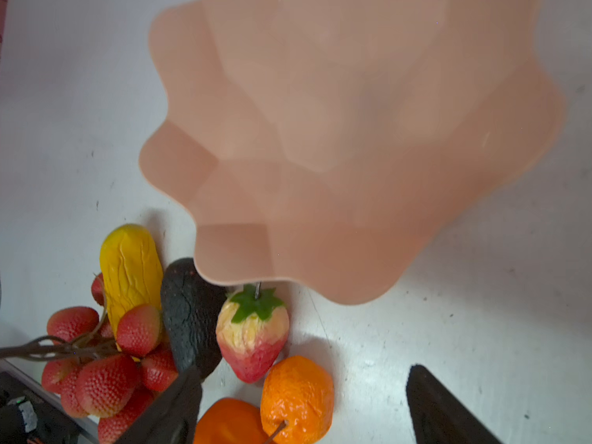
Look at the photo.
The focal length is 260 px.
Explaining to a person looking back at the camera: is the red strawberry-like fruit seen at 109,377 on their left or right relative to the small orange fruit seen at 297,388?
right
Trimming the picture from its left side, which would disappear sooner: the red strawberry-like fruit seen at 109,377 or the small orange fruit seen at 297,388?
the red strawberry-like fruit
